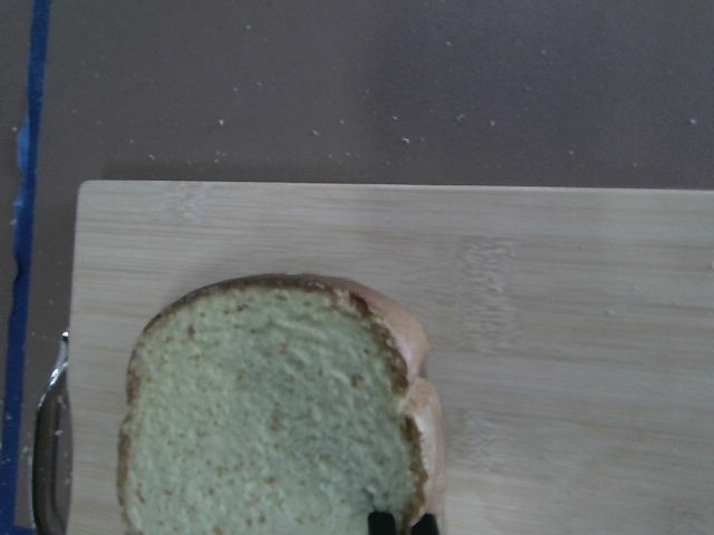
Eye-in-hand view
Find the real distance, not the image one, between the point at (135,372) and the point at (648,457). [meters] 0.166 meters
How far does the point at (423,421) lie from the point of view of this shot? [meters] 0.143 meters
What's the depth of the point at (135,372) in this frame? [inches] 6.7 inches
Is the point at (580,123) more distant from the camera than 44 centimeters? No
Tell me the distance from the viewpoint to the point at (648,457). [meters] 0.159 meters
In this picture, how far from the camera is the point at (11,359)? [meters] 0.233 meters
